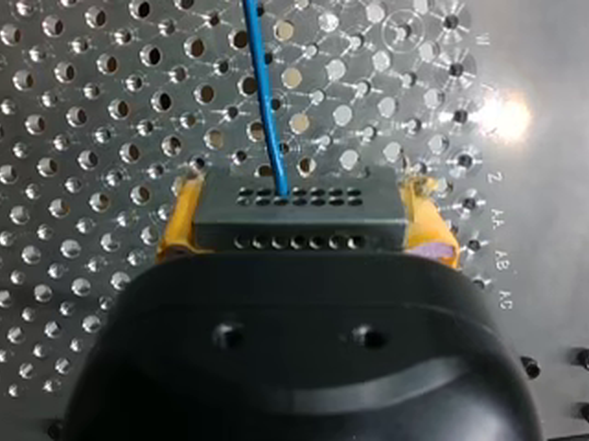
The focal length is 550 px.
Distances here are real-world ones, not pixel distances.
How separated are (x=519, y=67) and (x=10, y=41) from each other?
0.740 feet

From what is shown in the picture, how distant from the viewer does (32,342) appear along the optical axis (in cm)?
27.9

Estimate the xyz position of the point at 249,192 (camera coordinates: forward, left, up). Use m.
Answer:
(0.124, 0.010, 0.006)

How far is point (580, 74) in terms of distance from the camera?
9.56 inches

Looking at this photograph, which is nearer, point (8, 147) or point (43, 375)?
point (8, 147)

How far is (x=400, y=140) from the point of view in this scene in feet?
0.82

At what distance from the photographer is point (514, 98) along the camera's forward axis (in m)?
0.25

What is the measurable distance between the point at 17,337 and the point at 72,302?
0.118 feet

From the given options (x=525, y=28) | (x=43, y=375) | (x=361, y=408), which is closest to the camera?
(x=361, y=408)

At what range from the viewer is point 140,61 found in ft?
0.81

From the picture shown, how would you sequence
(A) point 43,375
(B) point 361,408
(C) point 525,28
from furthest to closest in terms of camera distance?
(A) point 43,375
(C) point 525,28
(B) point 361,408

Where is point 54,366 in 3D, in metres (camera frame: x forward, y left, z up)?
(0.281, 0.124, -0.075)

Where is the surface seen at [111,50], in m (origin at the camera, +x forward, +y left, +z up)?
(0.245, 0.081, 0.076)

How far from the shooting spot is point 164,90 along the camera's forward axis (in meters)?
0.25

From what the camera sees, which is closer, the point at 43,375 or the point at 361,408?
the point at 361,408

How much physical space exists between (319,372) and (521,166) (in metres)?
0.21

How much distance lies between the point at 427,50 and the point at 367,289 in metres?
0.18

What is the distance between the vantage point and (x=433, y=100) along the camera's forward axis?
24.7cm

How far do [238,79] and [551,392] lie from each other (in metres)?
0.21

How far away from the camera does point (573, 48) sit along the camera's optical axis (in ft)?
0.79

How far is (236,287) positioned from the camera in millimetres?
85

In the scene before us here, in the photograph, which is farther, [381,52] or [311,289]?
[381,52]

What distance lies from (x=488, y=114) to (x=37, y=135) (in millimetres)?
205
